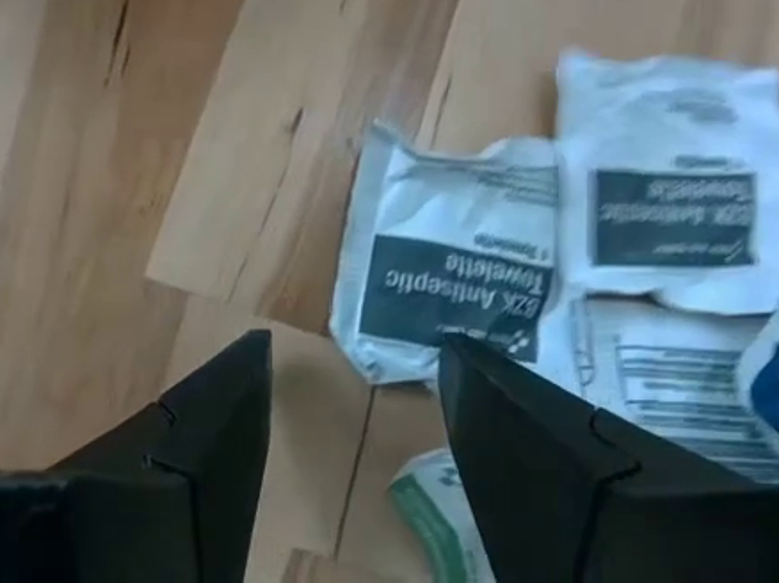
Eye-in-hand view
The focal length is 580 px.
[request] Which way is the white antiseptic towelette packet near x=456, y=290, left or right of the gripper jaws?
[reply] right
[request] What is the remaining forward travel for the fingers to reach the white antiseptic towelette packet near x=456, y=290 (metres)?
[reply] 0.007 m
